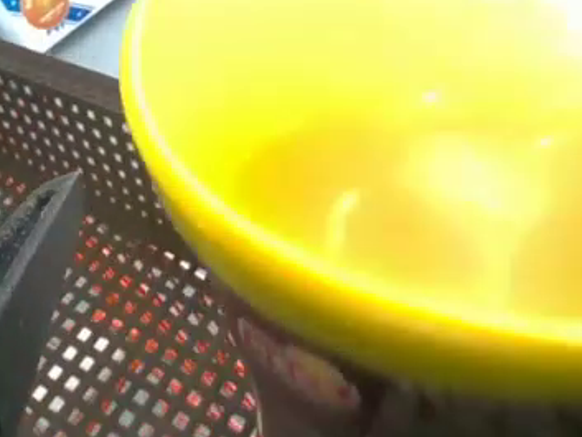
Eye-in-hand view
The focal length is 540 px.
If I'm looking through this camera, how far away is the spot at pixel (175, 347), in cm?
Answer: 24.7
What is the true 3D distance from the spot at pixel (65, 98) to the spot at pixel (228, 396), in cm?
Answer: 15.4
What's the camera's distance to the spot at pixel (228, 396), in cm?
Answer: 23.3
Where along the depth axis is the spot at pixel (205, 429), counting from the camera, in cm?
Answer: 22.6
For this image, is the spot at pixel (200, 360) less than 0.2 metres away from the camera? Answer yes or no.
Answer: No
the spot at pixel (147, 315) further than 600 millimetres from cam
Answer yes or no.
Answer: No
